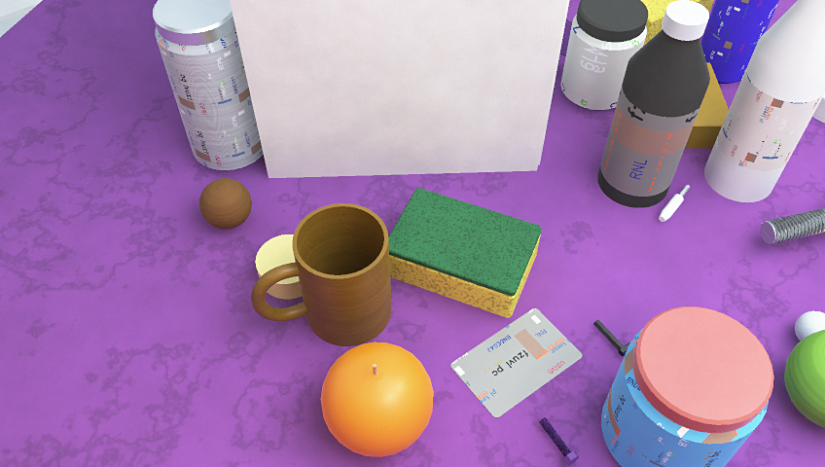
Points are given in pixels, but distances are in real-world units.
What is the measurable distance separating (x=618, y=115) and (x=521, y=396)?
23.8cm

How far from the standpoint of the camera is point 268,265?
0.605m

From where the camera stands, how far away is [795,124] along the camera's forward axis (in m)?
0.599

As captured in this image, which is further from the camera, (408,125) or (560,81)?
(560,81)

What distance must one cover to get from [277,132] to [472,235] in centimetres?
18.8

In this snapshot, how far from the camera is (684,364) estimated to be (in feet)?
1.499

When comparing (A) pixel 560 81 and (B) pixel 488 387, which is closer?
(B) pixel 488 387

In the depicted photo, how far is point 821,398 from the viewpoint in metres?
0.505

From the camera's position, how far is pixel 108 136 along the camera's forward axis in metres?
0.725

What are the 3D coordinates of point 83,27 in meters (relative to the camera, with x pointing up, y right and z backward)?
(0.222, -0.355, -0.829)

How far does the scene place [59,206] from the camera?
0.671m

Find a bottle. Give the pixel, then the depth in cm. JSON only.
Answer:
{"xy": [657, 109], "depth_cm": 58.1}

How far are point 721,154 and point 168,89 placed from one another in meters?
0.523

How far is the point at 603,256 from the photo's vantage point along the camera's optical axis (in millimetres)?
635

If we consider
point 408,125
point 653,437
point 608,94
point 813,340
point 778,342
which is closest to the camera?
point 653,437

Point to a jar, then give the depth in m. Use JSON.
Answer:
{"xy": [687, 391], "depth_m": 0.446}

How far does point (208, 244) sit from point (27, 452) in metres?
0.205

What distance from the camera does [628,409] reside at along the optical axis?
47.6cm

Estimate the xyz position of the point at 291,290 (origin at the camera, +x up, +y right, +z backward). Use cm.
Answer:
(-4.4, -9.5, -60.1)
